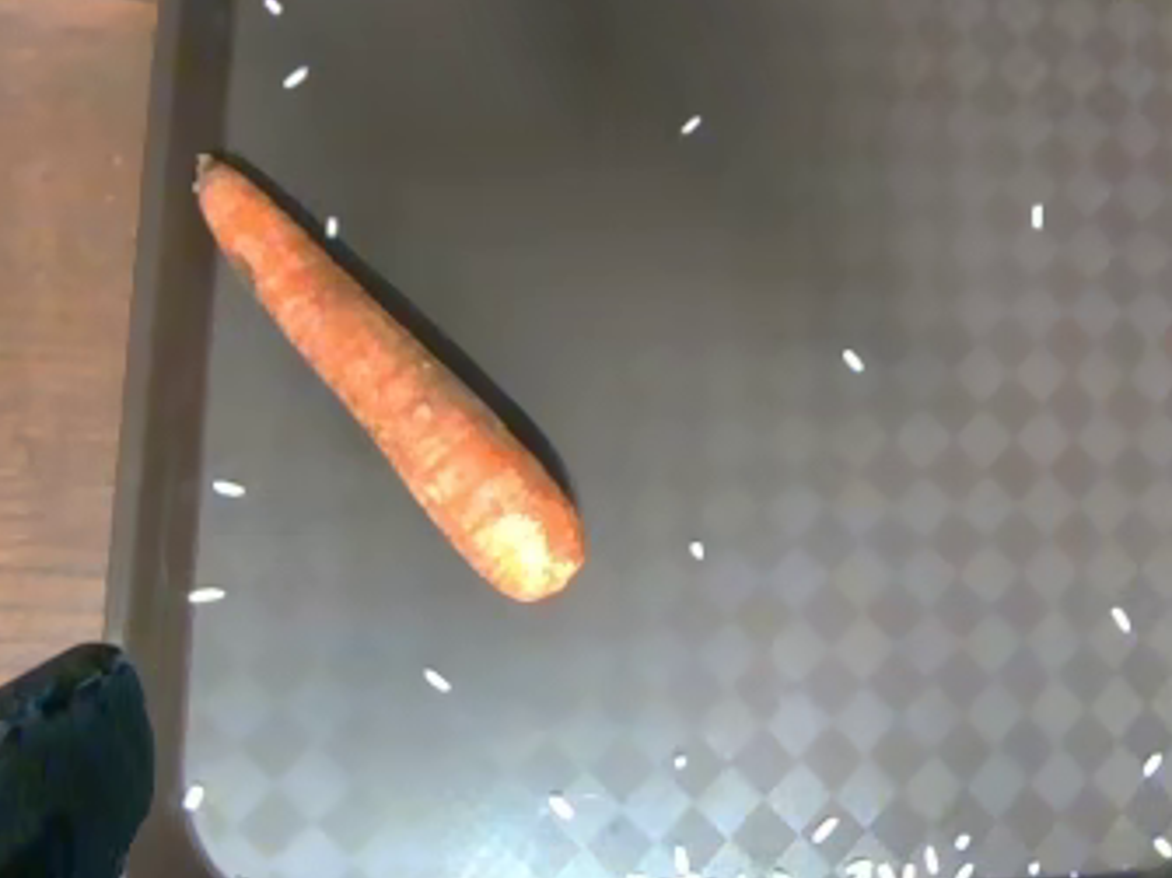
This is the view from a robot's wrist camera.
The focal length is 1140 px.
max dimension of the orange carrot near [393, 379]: 132mm
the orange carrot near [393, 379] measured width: 21mm
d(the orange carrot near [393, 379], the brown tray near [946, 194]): 158mm
